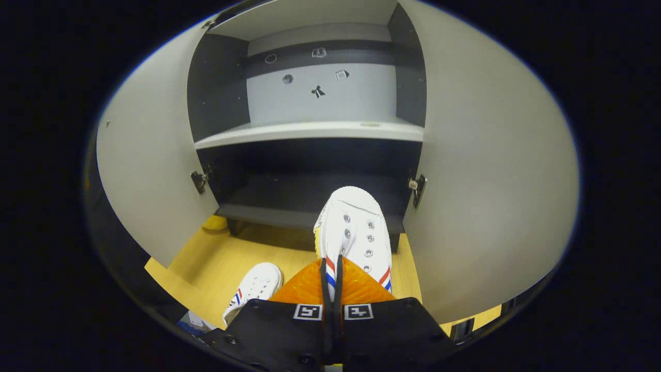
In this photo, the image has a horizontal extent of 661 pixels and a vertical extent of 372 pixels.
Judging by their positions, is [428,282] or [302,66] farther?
[302,66]

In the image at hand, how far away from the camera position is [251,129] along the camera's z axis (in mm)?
294

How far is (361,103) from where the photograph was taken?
0.42 meters

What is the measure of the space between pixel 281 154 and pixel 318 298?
0.51 m

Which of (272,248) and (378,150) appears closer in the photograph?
(272,248)

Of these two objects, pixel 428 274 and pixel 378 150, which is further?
pixel 378 150

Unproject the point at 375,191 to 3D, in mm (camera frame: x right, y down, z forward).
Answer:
(109, 5, 406)

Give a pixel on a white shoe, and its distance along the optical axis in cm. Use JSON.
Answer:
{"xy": [356, 233], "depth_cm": 15.4}

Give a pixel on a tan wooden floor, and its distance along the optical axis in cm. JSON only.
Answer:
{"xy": [216, 268], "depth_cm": 30.6}

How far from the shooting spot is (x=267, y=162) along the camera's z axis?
0.54m

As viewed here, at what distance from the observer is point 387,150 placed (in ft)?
1.53

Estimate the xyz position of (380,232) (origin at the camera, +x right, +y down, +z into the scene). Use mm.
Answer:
(49, 49, 158)

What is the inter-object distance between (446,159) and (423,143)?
68 millimetres

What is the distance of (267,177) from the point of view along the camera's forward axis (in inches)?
19.28

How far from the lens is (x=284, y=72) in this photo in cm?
37.3

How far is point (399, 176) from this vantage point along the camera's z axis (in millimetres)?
404

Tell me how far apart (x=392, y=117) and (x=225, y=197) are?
54.4cm

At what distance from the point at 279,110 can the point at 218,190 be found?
334 mm

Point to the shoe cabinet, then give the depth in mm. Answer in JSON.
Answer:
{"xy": [310, 170], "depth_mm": 524}

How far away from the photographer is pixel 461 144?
12.2 cm
